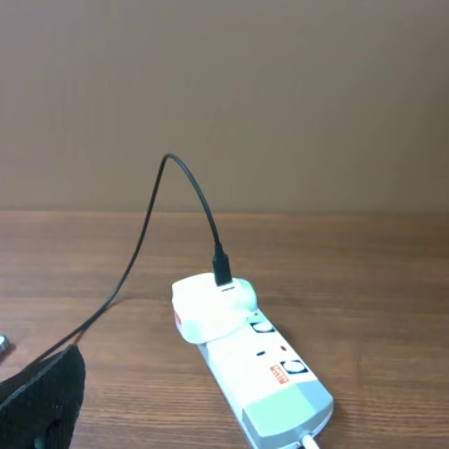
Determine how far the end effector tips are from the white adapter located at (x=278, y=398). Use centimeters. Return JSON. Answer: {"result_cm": 21}
